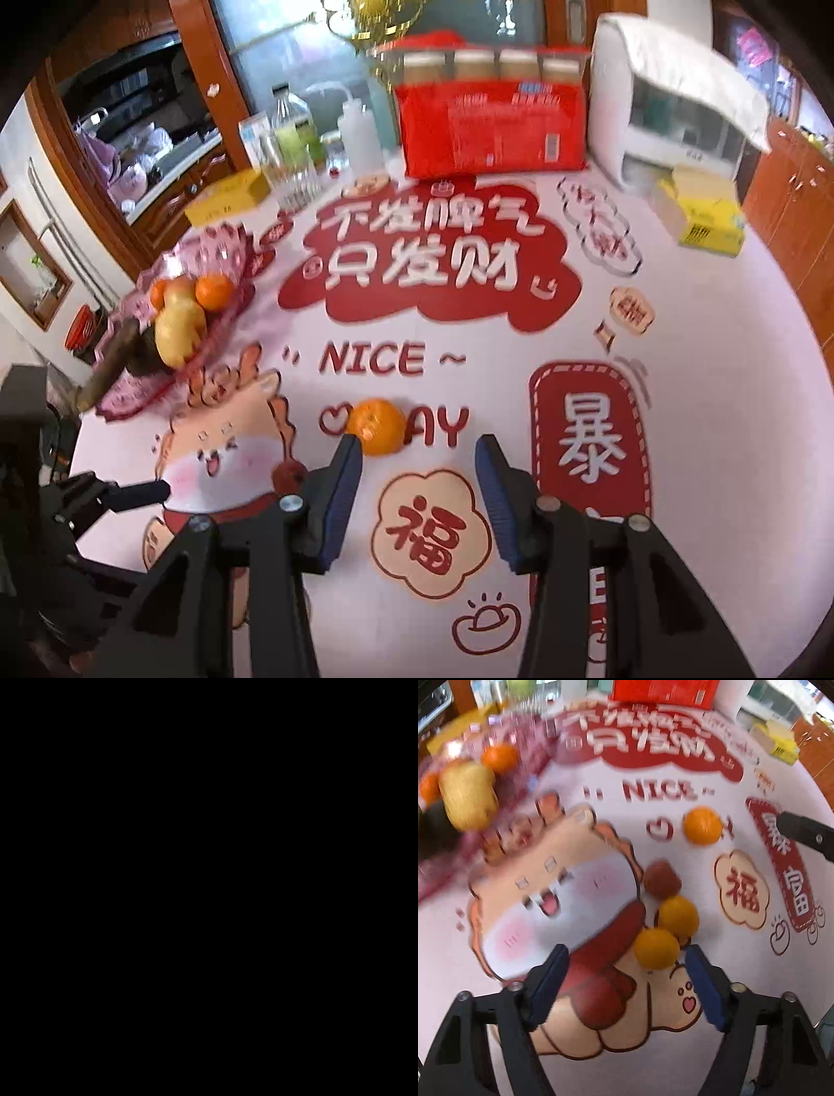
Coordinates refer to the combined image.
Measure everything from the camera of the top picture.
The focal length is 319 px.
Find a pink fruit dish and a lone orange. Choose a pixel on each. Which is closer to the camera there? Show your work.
Pink fruit dish: pixel (208, 250), depth ≈ 34.0 cm
Lone orange: pixel (376, 427), depth ≈ 20.3 cm
Compare the depths: 20.3 < 34.0
Closer to the camera: lone orange
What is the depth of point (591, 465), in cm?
19.5
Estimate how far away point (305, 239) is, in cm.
38.5
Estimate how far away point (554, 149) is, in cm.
36.9
